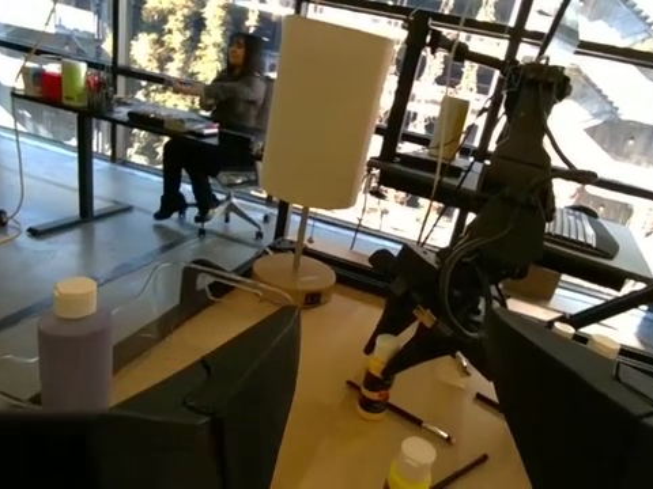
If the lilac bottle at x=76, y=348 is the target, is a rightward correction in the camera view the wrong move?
yes

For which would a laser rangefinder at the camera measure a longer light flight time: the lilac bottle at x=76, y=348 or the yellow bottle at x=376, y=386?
the yellow bottle

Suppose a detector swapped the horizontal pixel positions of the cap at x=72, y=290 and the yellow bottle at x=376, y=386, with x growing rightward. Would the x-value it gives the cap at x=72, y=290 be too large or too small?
too large

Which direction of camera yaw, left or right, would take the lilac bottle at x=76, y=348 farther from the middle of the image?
right

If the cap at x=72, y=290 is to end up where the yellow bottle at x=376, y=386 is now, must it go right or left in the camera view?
right

